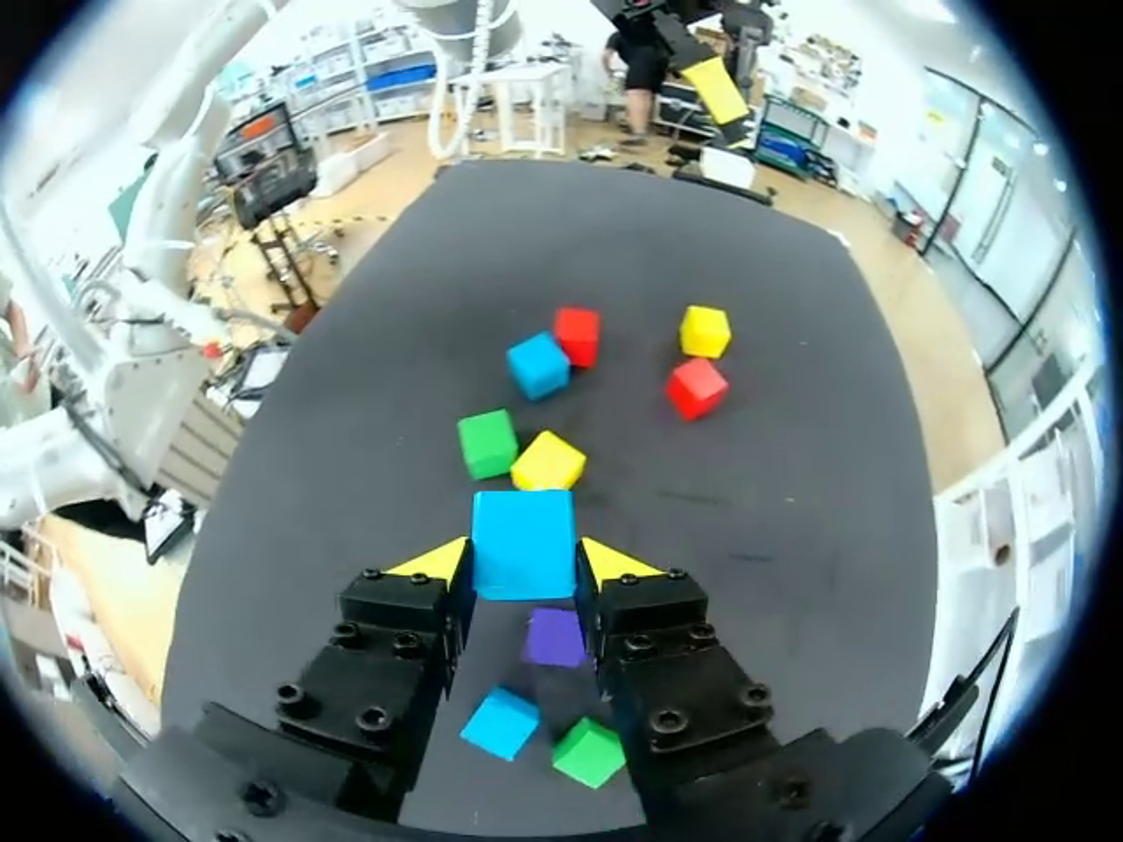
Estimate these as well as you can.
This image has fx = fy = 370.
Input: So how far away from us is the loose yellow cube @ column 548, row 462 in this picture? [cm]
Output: The depth is 21.3 cm.
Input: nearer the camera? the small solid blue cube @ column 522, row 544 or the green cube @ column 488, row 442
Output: The small solid blue cube.
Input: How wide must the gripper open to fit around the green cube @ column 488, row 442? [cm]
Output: My estimate is 3.4 cm.
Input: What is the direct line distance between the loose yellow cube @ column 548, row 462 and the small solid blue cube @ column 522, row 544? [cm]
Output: Just about 11.4 cm.
